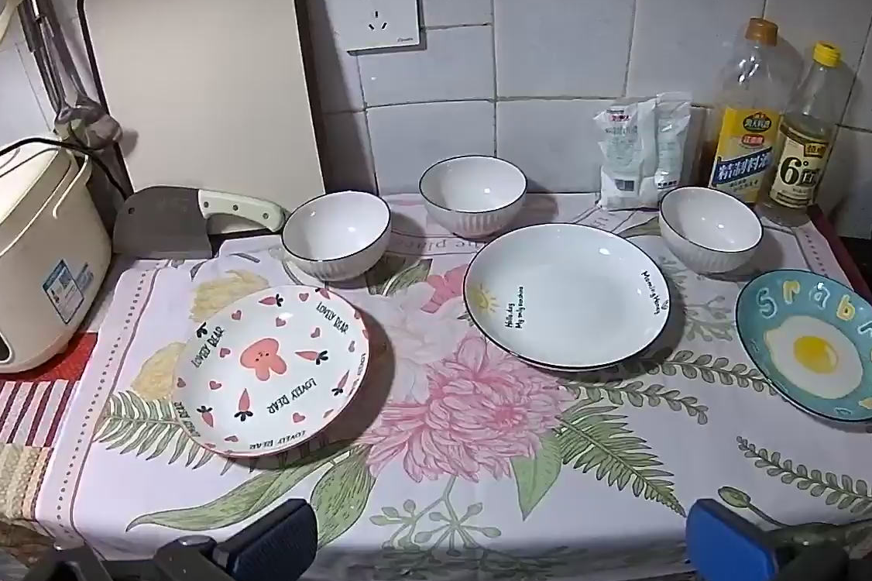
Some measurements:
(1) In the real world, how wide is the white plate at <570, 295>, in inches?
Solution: Roughly 8.8 inches.
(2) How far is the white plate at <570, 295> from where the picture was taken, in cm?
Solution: 58.8 centimeters.
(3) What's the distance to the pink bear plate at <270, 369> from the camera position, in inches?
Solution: Roughly 20.9 inches from the viewpoint.
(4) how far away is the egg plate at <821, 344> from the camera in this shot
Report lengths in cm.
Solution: Approximately 54.4 centimeters.
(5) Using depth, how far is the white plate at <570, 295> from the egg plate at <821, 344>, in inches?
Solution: Straight line: 10.9 inches.
